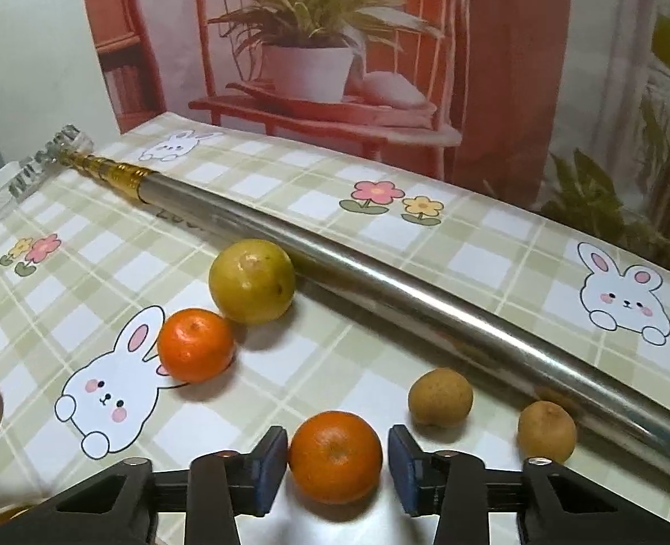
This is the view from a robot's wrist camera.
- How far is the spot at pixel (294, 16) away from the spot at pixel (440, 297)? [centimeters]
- 49.5 centimeters
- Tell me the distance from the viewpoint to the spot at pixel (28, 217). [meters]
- 0.403 meters
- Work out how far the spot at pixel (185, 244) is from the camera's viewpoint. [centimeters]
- 31.6 centimeters
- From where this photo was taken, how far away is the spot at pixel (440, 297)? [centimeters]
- 21.5 centimeters
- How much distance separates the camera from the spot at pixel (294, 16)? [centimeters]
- 51.6 centimeters
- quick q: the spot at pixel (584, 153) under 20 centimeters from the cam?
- nope
